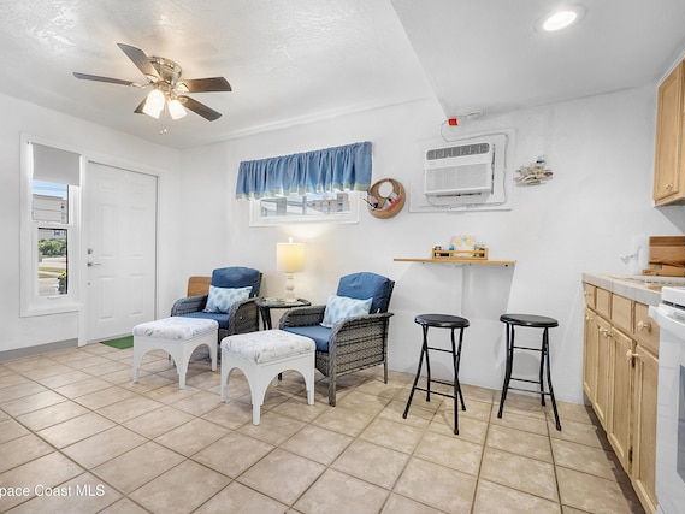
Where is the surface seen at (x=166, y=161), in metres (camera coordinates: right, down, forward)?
(-2.30, -1.24, 4.52)

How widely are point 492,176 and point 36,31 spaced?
3.34 meters

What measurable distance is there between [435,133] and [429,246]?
975 mm

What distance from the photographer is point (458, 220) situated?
3008 millimetres

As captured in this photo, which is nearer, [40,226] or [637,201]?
[637,201]

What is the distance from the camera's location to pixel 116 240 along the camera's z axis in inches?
161

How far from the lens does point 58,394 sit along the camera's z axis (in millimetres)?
2493

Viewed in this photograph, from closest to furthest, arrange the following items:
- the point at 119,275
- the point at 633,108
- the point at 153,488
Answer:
the point at 153,488, the point at 633,108, the point at 119,275

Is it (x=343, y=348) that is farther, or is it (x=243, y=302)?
(x=243, y=302)

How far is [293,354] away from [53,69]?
289 centimetres

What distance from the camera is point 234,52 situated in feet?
7.99

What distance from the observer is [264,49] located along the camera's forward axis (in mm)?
2405

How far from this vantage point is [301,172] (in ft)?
11.9

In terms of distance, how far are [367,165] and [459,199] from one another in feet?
2.85

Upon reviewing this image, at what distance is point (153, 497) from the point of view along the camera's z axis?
4.92 ft

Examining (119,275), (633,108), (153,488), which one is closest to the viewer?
(153,488)

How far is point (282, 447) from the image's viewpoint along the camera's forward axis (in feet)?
6.35

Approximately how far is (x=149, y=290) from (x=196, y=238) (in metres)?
0.90

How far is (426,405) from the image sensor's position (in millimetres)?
2547

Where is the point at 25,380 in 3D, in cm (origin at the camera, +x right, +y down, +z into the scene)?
(-253, 99, 271)

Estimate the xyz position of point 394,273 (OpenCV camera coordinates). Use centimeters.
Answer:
(46, 15, 324)

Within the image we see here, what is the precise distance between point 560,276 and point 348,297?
160cm
